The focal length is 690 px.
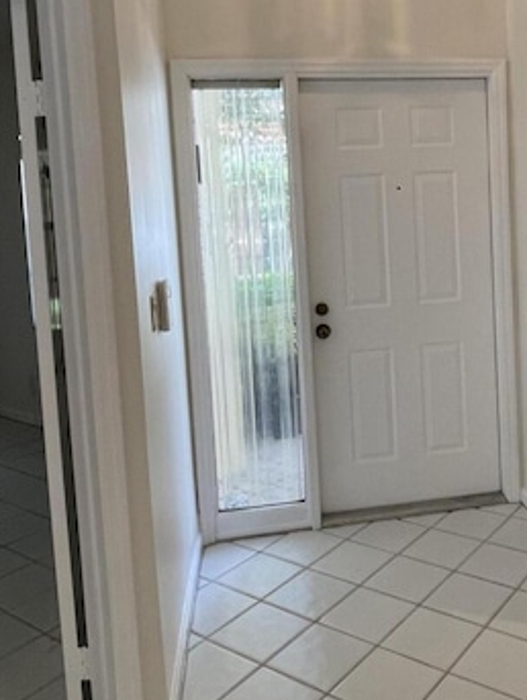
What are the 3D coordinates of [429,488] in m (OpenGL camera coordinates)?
(0.83, -0.63, -3.36)

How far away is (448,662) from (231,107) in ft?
7.47

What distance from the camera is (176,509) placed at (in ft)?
8.87

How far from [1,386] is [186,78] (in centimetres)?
368

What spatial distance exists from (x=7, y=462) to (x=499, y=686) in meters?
3.50

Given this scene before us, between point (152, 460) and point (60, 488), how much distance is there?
25 cm

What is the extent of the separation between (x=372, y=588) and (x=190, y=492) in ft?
2.83

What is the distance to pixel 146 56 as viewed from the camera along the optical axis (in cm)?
235

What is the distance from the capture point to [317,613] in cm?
269

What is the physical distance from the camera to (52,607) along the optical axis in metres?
3.08

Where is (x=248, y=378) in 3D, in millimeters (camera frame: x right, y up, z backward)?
(-31, -94, -3254)

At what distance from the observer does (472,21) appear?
9.23ft

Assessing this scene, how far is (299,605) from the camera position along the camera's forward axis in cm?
276

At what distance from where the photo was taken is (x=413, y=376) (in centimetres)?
324

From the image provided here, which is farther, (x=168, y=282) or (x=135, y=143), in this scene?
(x=168, y=282)

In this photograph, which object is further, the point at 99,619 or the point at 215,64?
the point at 215,64

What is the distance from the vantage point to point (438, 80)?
2906mm

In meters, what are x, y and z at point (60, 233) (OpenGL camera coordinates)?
(-0.49, 0.32, -1.85)

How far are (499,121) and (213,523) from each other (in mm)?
2211

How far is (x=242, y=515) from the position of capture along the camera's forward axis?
131 inches
